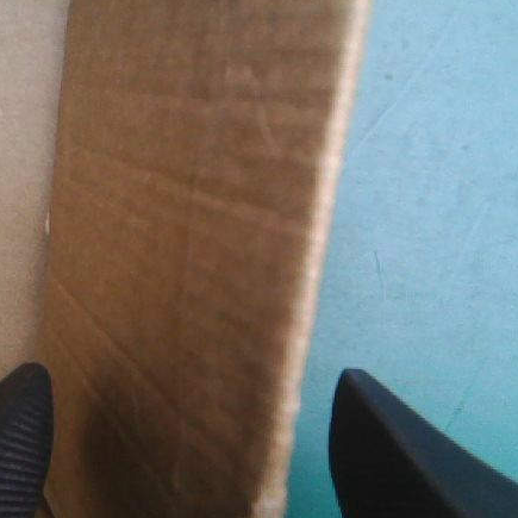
The lateral correction needed for the teal-green cover located at (461, 174) is to the right.
Pointing the TCP at the teal-green cover located at (461, 174) means moving it in the image up.
